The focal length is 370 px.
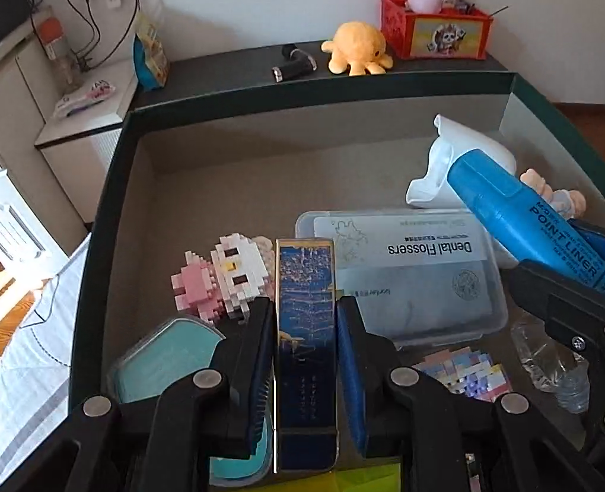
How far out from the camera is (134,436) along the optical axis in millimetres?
67

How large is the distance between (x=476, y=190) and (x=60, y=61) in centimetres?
122.1

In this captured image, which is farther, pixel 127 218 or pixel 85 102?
pixel 85 102

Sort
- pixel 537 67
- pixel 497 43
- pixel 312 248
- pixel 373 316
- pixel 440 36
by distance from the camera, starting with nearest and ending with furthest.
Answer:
pixel 312 248
pixel 373 316
pixel 440 36
pixel 497 43
pixel 537 67

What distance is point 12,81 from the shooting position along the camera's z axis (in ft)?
2.182

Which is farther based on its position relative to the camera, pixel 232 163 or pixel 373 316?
pixel 232 163

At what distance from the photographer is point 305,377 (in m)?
0.105

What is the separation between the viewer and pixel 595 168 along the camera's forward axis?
0.549 feet

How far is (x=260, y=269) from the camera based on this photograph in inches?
6.40

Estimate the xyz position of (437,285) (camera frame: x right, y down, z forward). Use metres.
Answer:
(0.057, 0.018, 0.147)

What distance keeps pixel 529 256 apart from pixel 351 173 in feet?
0.473

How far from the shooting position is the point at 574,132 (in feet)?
0.590

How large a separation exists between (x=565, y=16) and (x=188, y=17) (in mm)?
1599

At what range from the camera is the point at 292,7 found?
1.007 meters

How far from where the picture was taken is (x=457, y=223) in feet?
0.531

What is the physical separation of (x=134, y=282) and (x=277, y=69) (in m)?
0.894

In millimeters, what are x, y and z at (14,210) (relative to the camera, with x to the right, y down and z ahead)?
(-794, -76, 775)

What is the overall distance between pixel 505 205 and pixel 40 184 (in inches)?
43.22

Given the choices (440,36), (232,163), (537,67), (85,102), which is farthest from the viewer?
(537,67)

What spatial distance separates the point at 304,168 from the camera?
0.237 m

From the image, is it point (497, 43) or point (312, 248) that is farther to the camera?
point (497, 43)

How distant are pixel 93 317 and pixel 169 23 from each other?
1.170 metres

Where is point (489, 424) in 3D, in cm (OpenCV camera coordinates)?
(4.1, 4.0, 6.6)
